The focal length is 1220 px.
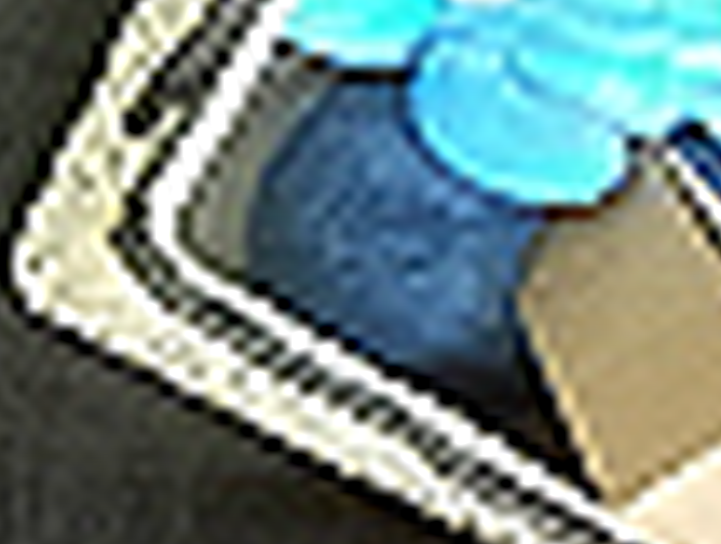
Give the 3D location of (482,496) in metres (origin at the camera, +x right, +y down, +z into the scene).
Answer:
(0.049, 0.092, 0.511)

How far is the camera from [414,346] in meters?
0.506

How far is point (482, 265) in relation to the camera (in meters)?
0.504

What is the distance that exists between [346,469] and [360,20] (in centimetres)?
22.9

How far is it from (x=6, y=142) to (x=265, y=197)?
0.423 feet

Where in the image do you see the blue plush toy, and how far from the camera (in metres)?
(605, 88), 0.503 metres

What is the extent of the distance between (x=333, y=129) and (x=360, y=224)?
4.7 centimetres

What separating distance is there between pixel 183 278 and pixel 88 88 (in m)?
0.198

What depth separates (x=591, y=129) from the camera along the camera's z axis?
1.628 ft

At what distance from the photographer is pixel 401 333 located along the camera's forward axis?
0.504m

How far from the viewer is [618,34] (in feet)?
1.609

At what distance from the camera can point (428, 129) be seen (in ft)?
1.658

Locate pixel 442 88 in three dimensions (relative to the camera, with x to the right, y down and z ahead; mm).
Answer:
(32, -75, 505)

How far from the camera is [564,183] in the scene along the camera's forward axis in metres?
0.496

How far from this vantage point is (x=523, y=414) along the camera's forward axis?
57.6 centimetres
